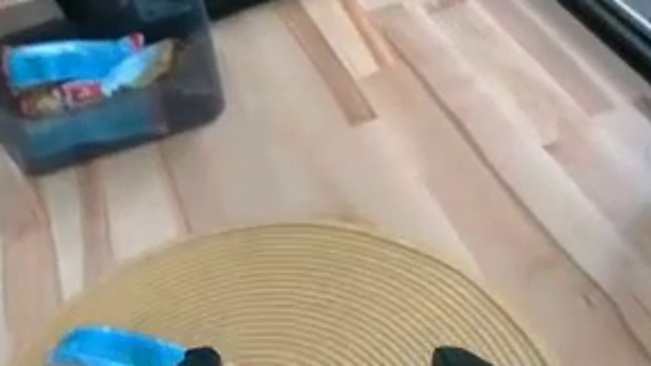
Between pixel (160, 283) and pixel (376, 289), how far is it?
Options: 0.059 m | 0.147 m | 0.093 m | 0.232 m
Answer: 0.147 m
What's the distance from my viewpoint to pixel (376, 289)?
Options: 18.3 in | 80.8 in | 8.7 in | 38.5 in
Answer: 18.3 in
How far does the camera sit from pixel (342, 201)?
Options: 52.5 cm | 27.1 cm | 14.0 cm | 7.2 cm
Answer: 52.5 cm
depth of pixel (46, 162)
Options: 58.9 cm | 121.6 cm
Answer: 58.9 cm
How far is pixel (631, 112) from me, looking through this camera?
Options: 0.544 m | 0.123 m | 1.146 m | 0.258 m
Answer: 0.544 m
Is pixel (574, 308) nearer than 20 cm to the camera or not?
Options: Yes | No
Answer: No
